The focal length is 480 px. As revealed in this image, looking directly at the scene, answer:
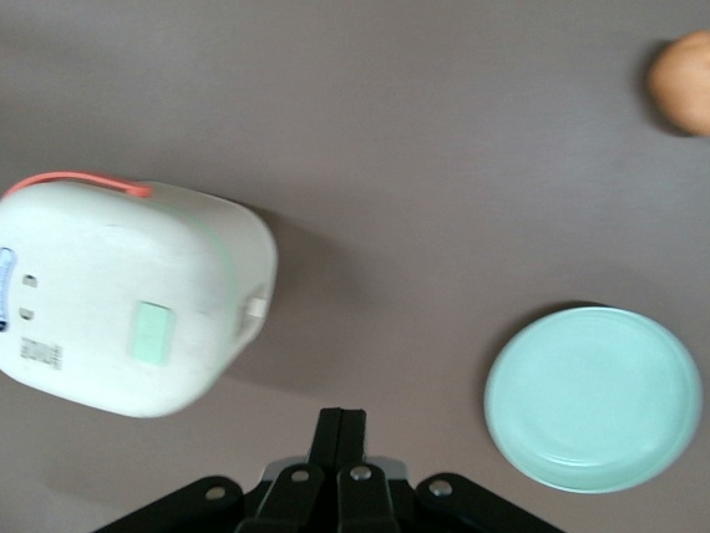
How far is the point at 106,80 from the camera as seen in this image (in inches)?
19.69

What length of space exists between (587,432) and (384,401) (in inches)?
8.35

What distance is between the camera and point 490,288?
1.578ft

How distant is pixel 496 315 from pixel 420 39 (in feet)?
0.920

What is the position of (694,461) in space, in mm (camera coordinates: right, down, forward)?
(353, 203, 483)

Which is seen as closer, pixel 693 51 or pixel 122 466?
pixel 693 51

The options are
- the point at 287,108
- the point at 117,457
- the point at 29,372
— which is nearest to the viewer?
the point at 29,372

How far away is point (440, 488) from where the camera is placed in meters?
0.101

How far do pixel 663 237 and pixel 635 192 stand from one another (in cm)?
5.2

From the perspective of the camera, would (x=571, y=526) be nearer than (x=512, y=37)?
No

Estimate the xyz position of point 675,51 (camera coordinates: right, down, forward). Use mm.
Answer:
(265, -178, 380)

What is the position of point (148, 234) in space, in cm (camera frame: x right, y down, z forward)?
(-13.9, -2.2, 32.9)

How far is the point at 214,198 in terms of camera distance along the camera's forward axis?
457mm

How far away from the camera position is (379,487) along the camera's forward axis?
10.3 cm

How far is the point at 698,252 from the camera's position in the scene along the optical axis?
0.443m

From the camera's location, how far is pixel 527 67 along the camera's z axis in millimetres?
436

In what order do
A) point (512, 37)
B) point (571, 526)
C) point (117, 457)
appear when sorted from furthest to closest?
point (117, 457), point (571, 526), point (512, 37)

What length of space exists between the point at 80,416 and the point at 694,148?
722mm

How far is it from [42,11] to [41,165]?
0.155 m

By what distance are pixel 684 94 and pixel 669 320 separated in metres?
0.216

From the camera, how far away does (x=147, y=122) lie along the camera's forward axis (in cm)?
50.2

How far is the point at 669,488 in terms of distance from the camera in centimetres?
49.3

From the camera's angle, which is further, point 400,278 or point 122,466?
point 122,466
